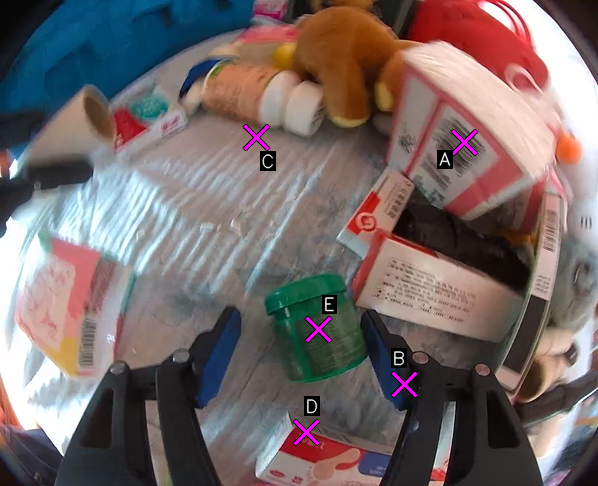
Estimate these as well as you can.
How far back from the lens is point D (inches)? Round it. 3 in
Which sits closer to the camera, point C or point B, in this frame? point B
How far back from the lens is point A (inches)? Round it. 3 in
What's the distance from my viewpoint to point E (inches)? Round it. 3 in
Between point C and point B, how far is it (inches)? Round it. 8 in
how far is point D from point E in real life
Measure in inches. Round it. 2 in
